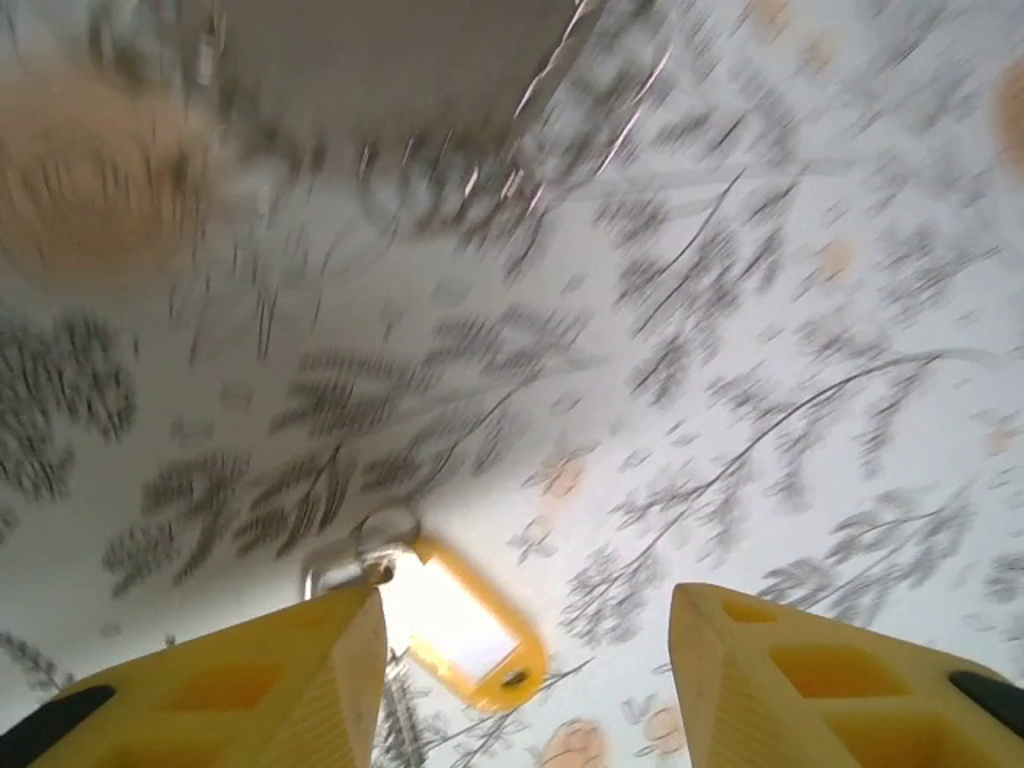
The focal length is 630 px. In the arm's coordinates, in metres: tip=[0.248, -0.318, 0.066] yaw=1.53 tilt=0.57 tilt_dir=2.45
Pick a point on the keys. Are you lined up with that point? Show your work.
Keys: at (463, 626)
Where the gripper would land: (450, 539)
Offset right in the image ≈ 0.003 m
Offset up in the image ≈ -0.020 m
Image right, in the arm's axes = (cos(yaw), sin(yaw)) = (cos(1.53), sin(1.53)) = (0.041, 0.999)
Image up, in the arm's axes = (-sin(yaw), cos(yaw)) = (-0.999, 0.041)
Move = offset right · image right + offset up · image up = 0.003 · (0.041, 0.999) + (-0.020) · (-0.999, 0.041) = (0.020, 0.002) m
New position = tip + move = (0.248, -0.318) + (0.020, 0.002) = (0.268, -0.316) m
Distance to move = √(0.020² + 0.002²) = 0.02010 m
Lined up (within 0.02 m)? 0.02010 ≥ 0.02, so no
